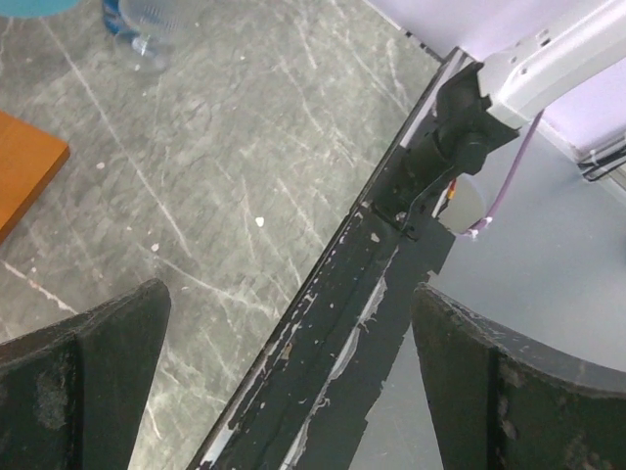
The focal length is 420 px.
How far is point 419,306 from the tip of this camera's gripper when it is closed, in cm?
4.5

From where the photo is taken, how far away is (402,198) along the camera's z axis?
1.656ft

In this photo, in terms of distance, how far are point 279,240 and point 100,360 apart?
1.109ft

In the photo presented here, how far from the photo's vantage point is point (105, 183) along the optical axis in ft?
1.27

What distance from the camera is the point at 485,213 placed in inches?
22.27

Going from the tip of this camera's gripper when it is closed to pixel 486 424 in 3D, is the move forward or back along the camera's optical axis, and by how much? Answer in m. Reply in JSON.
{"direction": "back", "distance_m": 0.062}

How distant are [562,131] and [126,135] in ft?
2.21

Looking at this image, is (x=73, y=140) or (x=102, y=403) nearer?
(x=102, y=403)

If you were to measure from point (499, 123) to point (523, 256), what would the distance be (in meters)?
0.23

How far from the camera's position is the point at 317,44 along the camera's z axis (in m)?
0.57

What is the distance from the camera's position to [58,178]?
0.37m

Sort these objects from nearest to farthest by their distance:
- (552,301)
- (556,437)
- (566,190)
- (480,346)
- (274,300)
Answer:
(556,437) → (480,346) → (274,300) → (552,301) → (566,190)

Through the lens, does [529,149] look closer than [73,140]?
No

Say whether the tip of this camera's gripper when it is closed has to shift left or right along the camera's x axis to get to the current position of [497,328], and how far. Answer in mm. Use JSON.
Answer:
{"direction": "right", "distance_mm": 53}

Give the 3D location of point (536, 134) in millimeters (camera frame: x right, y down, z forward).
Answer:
(365, -164, 693)

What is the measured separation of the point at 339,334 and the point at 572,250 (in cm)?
40.8

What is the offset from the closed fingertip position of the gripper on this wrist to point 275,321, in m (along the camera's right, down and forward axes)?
(-0.027, 0.064, 0.250)

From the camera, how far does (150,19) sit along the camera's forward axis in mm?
419

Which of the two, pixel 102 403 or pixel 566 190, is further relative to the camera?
pixel 566 190

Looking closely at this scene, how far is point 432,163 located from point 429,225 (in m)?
0.08

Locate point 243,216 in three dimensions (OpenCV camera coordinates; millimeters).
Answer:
(-71, -18, 428)

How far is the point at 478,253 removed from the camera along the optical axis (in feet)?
1.75

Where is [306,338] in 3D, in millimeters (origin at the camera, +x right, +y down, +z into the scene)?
(-6, 99, 406)

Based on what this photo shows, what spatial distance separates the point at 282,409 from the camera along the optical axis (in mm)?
371

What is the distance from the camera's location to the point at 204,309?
1.240 feet

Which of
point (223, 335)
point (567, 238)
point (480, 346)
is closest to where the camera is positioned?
point (480, 346)

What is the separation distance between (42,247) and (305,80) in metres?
0.35
